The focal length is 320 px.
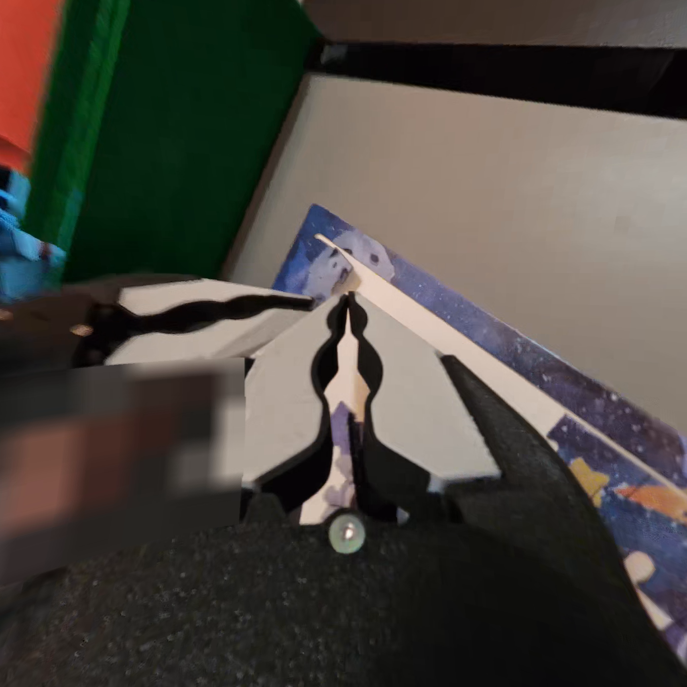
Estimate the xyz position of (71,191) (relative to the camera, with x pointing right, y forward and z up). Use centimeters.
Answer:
(-27.4, 32.6, 15.4)

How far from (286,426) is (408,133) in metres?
0.163

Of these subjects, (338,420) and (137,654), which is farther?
(338,420)

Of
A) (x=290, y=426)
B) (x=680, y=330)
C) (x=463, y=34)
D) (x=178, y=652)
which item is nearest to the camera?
(x=178, y=652)

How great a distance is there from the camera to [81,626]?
4.7 centimetres

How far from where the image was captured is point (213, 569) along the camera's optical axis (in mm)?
50

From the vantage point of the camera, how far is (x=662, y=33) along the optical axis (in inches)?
3.97

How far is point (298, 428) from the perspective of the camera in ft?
0.246

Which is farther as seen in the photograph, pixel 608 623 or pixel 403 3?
pixel 403 3

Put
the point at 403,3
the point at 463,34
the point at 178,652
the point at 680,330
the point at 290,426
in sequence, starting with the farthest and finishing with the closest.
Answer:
the point at 403,3 > the point at 463,34 > the point at 680,330 > the point at 290,426 > the point at 178,652

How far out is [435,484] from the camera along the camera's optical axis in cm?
6.4

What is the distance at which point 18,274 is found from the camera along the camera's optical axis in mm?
795

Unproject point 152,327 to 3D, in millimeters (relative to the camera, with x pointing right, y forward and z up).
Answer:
(-101, 173, 9)

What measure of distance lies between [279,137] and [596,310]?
23.0cm

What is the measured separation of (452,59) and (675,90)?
0.096 metres

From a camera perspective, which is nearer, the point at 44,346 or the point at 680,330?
the point at 680,330

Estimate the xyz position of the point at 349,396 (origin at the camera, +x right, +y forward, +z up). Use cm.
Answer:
(0.4, 17.8, -2.9)

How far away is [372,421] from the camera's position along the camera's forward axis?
76 mm

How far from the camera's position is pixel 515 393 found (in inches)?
4.99

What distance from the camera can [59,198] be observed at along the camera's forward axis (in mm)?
329

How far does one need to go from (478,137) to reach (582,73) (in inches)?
1.61

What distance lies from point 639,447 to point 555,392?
2.8cm

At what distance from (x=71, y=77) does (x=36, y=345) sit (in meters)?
0.295
